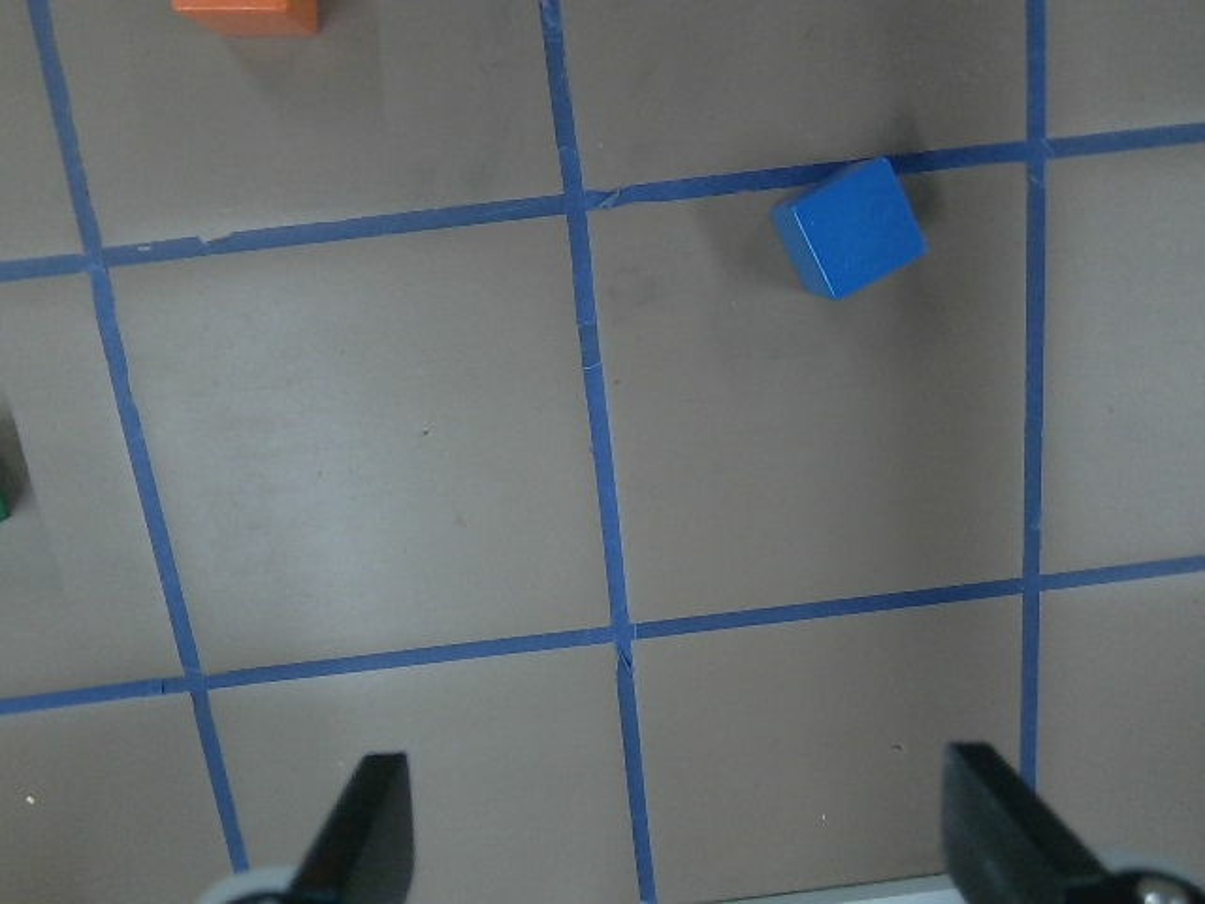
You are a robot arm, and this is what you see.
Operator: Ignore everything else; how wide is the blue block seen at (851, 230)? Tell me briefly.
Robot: About 2.3in across.
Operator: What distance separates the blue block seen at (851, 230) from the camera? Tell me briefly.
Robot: It's about 15.8in away.
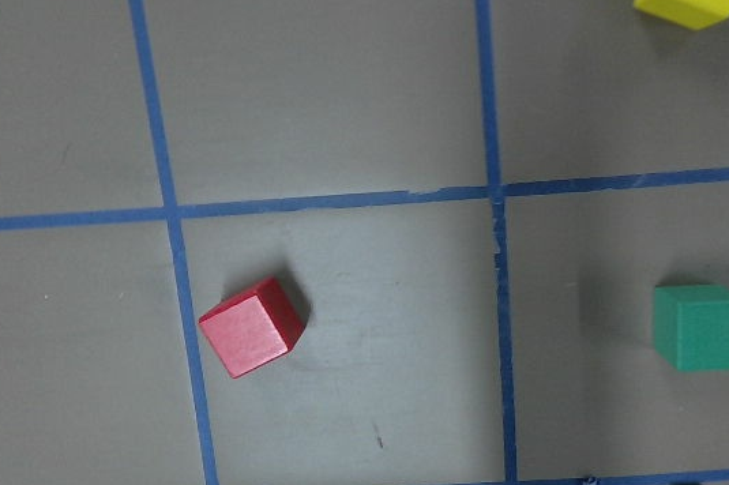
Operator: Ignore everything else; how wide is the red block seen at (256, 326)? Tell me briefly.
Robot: About 2.5in across.
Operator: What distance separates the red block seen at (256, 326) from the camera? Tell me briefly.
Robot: It's about 17.0in away.
